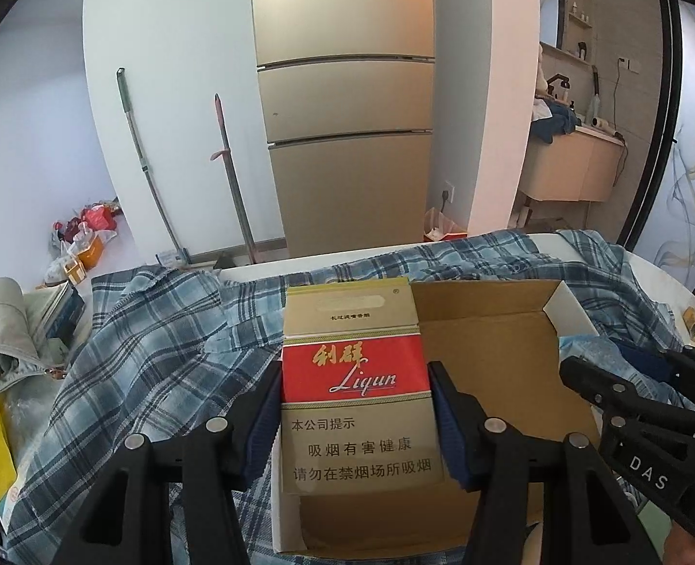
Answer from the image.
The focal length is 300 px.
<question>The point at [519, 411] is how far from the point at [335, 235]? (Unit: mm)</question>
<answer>936 mm</answer>
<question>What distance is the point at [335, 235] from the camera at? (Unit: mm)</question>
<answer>1060 mm</answer>
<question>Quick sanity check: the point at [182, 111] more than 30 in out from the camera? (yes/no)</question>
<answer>yes</answer>
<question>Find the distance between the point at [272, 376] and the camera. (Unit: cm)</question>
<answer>10.4 cm</answer>
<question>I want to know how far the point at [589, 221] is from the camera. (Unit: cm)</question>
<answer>153.9 cm</answer>
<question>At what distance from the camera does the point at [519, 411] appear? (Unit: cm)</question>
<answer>17.8 cm</answer>
